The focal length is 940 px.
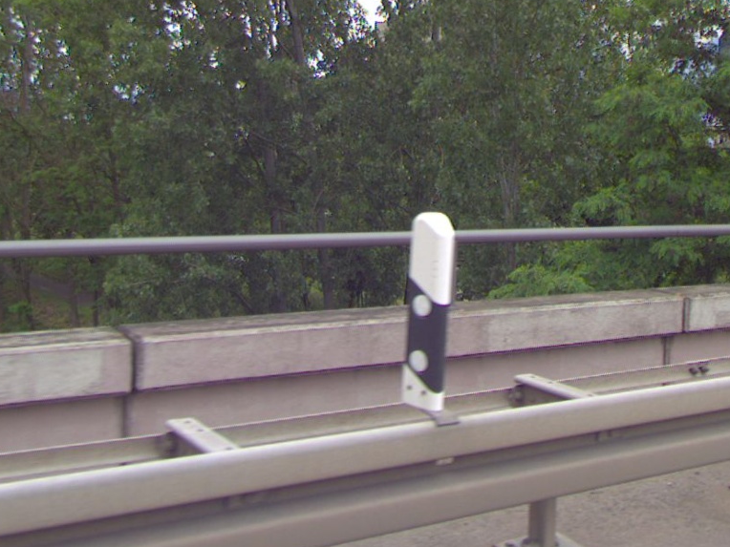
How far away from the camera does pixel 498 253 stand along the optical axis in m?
17.8

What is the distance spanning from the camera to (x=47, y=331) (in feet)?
152

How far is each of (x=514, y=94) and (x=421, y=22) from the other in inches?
119

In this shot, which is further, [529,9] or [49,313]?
[49,313]

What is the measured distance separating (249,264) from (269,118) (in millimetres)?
4423

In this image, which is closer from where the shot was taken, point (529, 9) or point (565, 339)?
point (565, 339)

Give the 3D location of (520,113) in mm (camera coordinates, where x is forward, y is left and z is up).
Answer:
(16967, -2837, 2814)

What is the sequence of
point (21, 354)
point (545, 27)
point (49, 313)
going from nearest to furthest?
point (545, 27), point (21, 354), point (49, 313)

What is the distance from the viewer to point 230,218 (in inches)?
989

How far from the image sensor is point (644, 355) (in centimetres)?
518

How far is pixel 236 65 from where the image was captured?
25.6 m

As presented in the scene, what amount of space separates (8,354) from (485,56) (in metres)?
34.9

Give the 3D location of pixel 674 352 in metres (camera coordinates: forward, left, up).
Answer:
(5.27, -1.70, -0.41)

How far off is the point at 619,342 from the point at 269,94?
19.7m

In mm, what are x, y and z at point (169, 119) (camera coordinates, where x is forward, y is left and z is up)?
(22146, 4648, 3521)

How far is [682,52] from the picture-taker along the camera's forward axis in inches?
600

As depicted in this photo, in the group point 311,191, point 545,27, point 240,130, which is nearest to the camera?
point 545,27

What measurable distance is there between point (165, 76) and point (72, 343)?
25331mm

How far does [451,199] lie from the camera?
710 inches

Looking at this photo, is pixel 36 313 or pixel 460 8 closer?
pixel 460 8

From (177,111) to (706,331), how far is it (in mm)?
19145

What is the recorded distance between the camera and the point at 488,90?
52.7ft

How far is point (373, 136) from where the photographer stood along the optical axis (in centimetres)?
2185
